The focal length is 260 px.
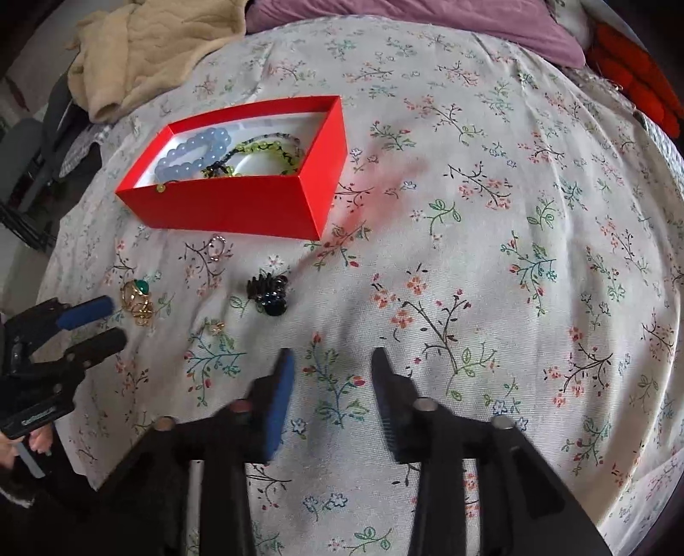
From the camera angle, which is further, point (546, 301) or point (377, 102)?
point (377, 102)

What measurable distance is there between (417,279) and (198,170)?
173 mm

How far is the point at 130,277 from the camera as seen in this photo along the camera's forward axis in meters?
0.193

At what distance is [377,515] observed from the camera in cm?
10.1

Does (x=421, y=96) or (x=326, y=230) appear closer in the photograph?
(x=326, y=230)

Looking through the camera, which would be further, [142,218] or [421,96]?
[421,96]

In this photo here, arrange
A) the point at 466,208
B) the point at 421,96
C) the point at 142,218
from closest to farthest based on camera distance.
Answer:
the point at 466,208 < the point at 142,218 < the point at 421,96

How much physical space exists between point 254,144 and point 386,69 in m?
0.218

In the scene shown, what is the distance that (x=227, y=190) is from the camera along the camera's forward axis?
0.458ft

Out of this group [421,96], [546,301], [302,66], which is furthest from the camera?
[302,66]

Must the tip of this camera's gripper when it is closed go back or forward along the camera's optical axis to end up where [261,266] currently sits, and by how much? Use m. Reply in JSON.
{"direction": "forward", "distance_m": 0.044}

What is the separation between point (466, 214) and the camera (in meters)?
0.159

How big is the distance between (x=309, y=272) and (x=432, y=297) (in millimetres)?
76

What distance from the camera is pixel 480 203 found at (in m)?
0.163

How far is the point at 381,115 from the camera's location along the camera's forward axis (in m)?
0.215

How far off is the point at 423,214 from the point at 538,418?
149mm

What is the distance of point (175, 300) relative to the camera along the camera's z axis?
0.577ft

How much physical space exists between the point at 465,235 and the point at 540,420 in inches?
4.95

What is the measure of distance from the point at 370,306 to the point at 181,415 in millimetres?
143

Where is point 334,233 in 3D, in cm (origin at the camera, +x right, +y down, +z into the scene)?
(-0.1, -3.8, 17.6)

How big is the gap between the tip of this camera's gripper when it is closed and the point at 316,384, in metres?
0.022

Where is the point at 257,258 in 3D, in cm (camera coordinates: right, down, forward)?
(-5.3, -2.1, 17.5)

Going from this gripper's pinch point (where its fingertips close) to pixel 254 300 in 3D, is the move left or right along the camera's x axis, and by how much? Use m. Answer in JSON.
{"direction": "left", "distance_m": 0.053}

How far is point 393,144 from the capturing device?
0.198m

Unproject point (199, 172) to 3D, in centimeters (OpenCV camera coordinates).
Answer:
(-10.1, -8.7, 16.3)

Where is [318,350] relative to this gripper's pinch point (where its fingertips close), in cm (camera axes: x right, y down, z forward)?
(-1.1, -0.2, 1.7)

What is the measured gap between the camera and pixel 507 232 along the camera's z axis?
15.1cm
